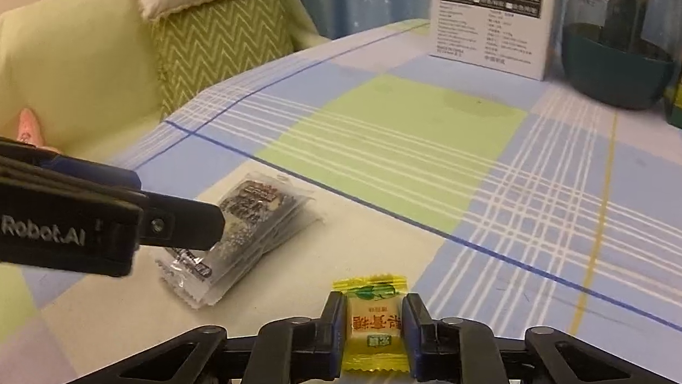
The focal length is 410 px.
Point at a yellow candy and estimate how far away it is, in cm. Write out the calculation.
Pixel: (374, 322)
Edge pixels: (369, 276), (371, 373)
Size in pixels = √((371 - 369)² + (373 - 276)²) = 97 px
True size ≈ 3.6 cm
Depth = focal length × true size / size in pixels = 410 × 3.6 / 97 = 15.2 cm
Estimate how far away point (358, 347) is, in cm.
13.7
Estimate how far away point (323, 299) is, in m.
0.183
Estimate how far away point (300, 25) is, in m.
1.185
